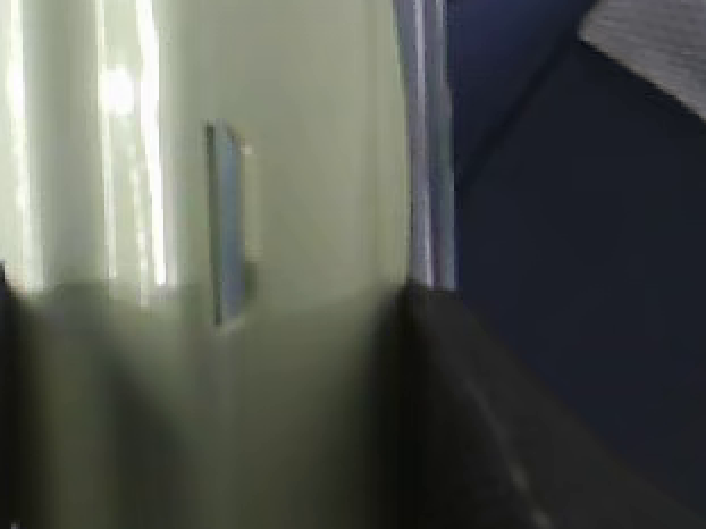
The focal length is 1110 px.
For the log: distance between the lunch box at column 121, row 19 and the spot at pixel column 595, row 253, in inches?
4.4 inches
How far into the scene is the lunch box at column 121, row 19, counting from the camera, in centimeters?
9.8 centimeters
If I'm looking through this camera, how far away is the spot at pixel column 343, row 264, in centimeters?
10.5 centimeters
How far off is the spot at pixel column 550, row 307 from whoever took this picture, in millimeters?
191 millimeters
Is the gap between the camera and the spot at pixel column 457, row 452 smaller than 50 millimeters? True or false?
false
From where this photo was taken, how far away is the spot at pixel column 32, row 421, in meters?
0.105 meters
